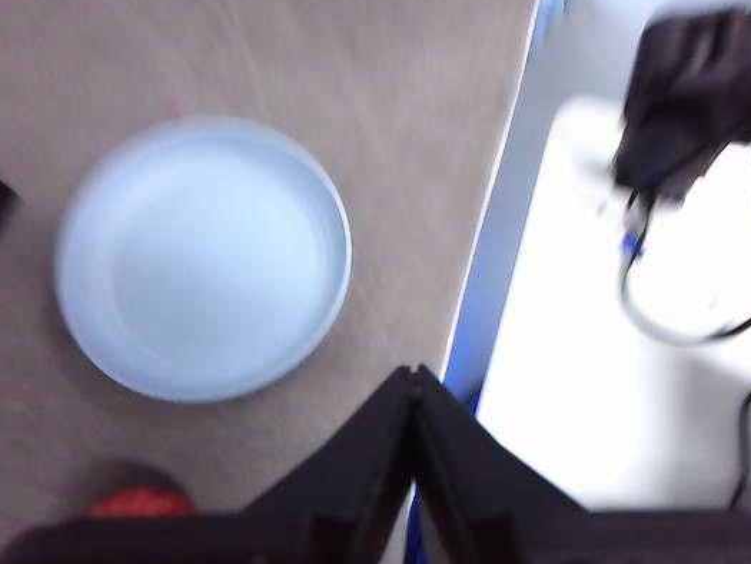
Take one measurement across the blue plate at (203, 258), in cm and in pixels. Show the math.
Physical size ≈ 20.1 cm
Opposite edges: (53, 260), (351, 260)
Size in the image = 351 - 53 = 298 px
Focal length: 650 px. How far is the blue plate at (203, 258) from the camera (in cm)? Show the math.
Distance = focal length · physical size / size in the image = 650 · 20.1 / 298 = 43.8 cm
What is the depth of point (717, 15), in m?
0.354
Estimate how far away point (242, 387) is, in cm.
42.7
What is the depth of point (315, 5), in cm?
53.8
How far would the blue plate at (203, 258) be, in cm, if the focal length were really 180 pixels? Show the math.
Distance = focal length · physical size / size in the image = 180 · 20.1 / 298 = 12.1 cm
